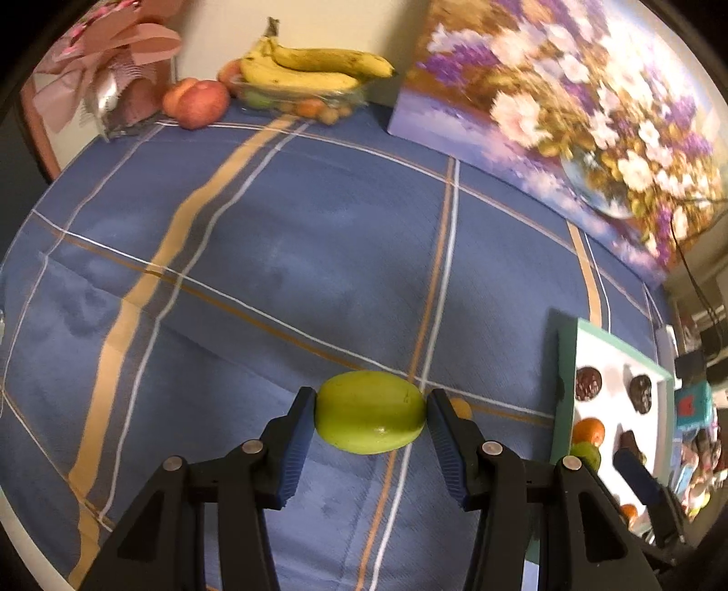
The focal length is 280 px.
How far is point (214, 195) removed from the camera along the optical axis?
0.214m

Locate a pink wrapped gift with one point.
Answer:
(108, 91)

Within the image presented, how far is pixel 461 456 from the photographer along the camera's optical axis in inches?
2.84

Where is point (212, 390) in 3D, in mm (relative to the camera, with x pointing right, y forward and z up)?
(-101, 158, -46)

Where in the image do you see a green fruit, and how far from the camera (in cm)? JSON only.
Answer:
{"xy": [371, 418], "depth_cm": 10.5}

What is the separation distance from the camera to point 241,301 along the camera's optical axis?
0.184 m

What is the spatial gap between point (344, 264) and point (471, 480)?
0.578 feet

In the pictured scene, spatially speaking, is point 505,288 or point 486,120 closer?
point 505,288

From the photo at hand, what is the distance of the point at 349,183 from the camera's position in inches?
9.70

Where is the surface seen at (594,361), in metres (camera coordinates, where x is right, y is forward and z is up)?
(0.246, 0.227, -0.045)

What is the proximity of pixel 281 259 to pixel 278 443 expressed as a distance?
0.508 feet

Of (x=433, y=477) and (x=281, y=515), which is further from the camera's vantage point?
(x=433, y=477)

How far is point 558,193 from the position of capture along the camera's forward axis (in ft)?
0.973

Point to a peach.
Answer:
(196, 102)

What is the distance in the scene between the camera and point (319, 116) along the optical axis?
28.0 cm

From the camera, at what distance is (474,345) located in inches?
8.17

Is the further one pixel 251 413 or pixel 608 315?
pixel 608 315

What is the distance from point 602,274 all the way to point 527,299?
0.193m

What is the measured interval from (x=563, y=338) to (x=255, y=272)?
0.277 m

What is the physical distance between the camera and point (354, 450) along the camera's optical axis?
0.363 ft
